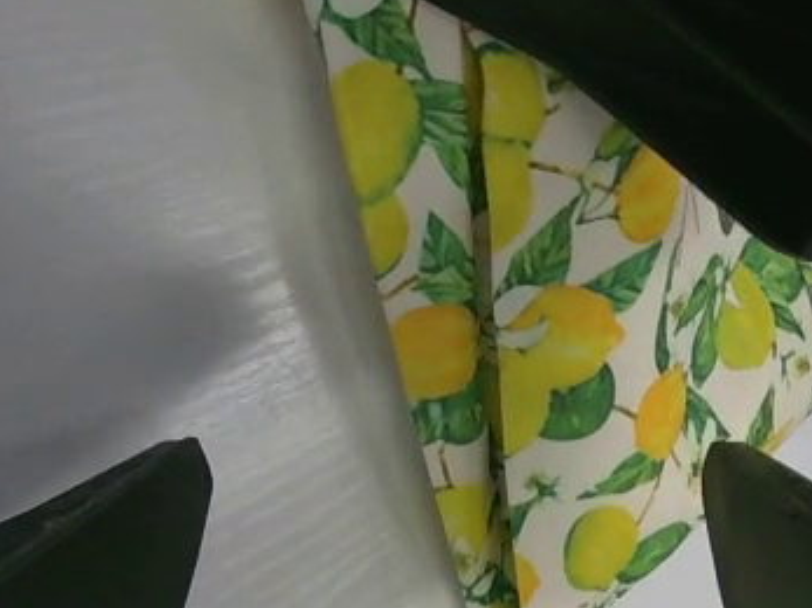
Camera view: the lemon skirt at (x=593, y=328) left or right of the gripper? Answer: right
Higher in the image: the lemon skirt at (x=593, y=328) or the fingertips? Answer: the lemon skirt at (x=593, y=328)
